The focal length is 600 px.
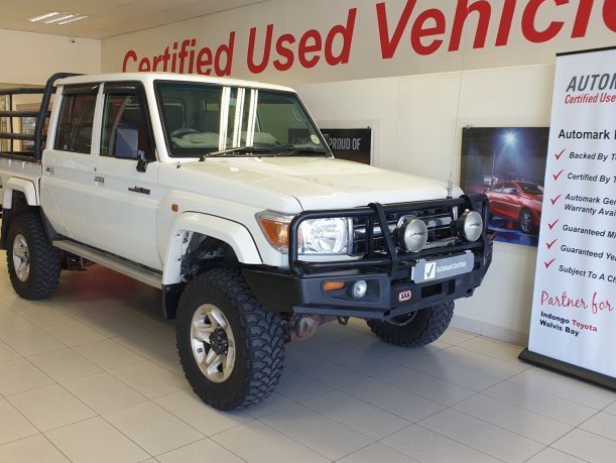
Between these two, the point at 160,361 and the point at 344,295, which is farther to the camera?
the point at 160,361

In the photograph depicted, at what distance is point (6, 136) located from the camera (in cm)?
544

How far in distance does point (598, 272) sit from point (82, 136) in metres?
3.66

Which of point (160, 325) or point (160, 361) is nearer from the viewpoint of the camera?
point (160, 361)

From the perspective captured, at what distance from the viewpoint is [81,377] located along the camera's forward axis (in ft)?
12.1

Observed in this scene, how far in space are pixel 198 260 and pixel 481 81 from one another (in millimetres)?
2554

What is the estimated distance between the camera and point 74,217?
4449mm

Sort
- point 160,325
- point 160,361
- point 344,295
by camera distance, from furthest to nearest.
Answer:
point 160,325 > point 160,361 > point 344,295

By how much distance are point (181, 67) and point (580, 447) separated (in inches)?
328

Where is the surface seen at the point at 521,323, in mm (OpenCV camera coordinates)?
(1583, 678, 4461)

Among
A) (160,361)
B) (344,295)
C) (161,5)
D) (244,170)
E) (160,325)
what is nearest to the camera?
(344,295)

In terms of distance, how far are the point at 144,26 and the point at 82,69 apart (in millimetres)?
2107

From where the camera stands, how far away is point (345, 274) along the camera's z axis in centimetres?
276

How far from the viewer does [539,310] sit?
409cm

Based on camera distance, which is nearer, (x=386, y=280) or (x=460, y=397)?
(x=386, y=280)

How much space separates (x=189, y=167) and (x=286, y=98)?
1.29 m

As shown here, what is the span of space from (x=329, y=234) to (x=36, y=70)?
9926 mm

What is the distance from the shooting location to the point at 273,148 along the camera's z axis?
13.0 feet

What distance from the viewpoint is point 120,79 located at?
4023 millimetres

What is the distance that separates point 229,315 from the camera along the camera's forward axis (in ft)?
10.1

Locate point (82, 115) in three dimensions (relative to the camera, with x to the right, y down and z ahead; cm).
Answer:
(-168, -86, 442)

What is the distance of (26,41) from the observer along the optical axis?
420 inches

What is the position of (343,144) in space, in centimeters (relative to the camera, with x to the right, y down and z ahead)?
(32, -80, 548)
